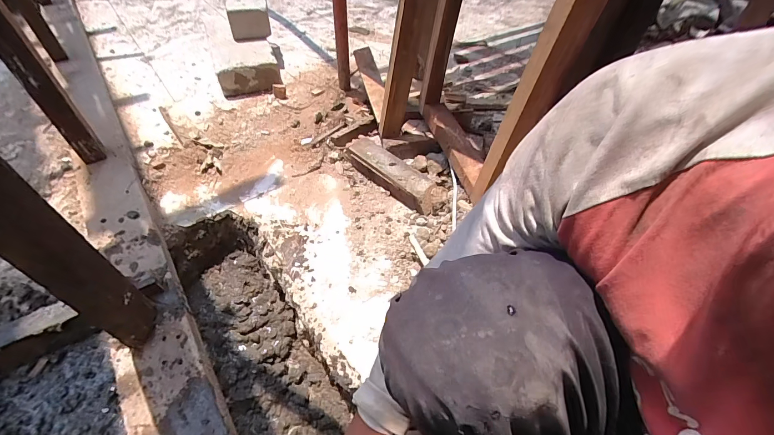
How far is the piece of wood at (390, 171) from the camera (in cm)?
90.3
